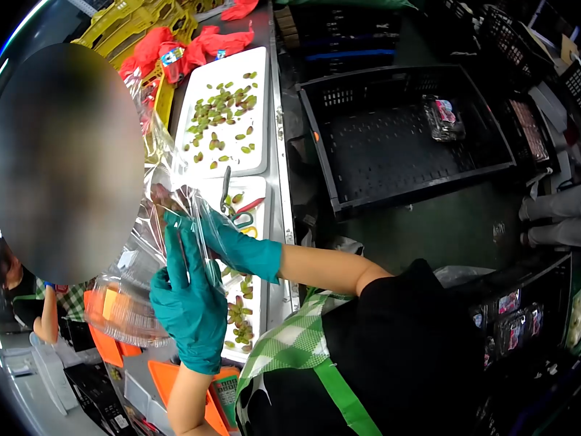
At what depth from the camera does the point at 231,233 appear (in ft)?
0.87

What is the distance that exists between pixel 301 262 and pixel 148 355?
2.781 ft

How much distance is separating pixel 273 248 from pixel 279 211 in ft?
0.92

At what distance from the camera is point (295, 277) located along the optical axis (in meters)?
0.29

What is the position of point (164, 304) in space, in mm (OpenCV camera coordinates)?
(-130, 87, 189)

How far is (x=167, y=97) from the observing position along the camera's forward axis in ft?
2.21

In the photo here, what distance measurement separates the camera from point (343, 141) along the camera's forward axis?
0.76 metres

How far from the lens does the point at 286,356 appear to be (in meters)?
0.18

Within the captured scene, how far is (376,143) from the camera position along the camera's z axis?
0.73m

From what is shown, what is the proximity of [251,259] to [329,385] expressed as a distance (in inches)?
6.74

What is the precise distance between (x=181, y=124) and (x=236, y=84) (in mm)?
225

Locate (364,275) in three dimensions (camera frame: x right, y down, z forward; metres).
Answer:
(0.107, 0.084, 0.307)

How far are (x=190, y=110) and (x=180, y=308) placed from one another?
68.5 centimetres

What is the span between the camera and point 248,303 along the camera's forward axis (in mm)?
513

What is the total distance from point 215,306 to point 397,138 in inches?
31.24

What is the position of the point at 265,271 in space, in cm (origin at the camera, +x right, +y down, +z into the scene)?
(-3.2, 6.7, 27.4)

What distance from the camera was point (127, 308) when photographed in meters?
0.42

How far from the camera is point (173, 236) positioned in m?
0.21
